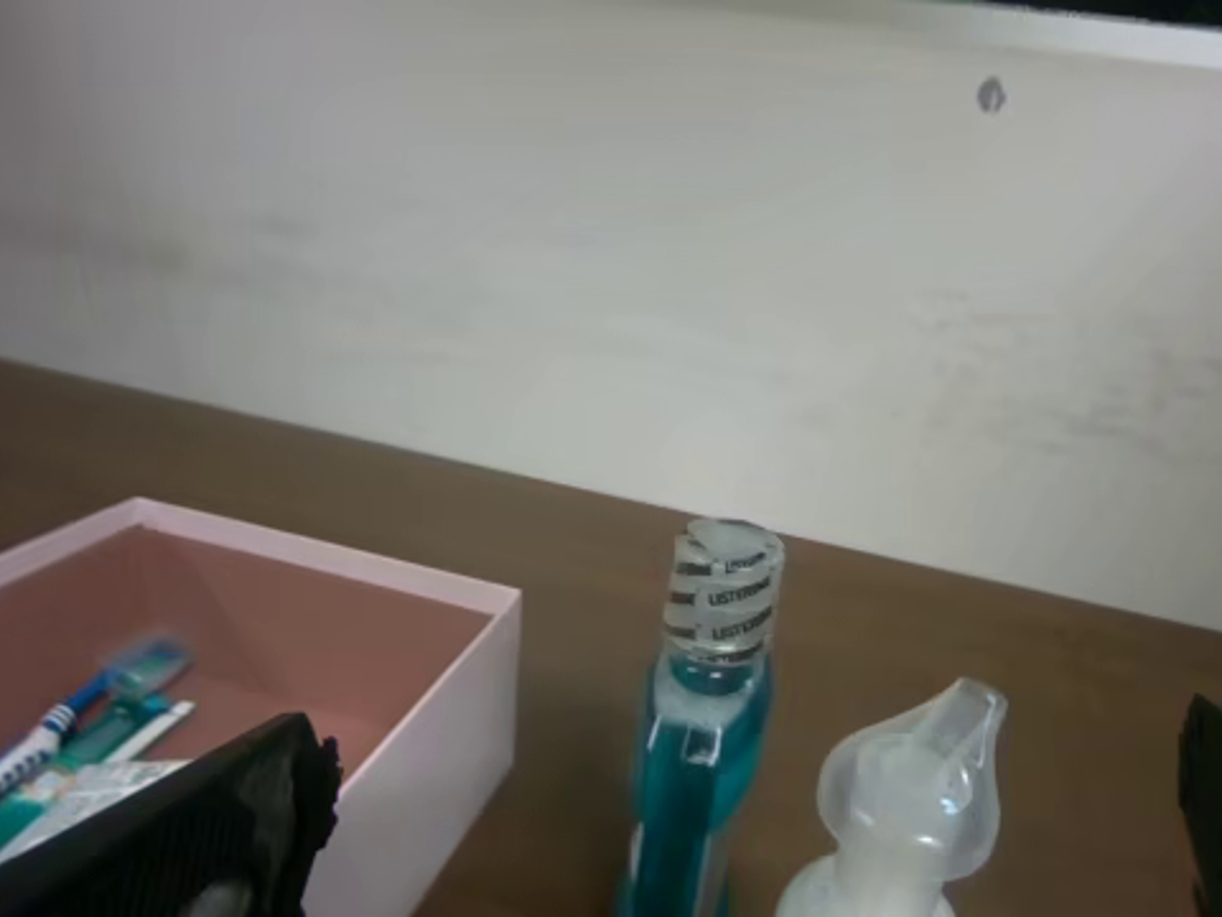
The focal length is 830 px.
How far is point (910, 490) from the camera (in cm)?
63.2
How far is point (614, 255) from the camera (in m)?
0.62
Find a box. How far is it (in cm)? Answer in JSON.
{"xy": [347, 635], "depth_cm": 37.3}
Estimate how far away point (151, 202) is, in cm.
69.9
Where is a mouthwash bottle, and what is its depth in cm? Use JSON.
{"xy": [709, 696], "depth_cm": 23.1}
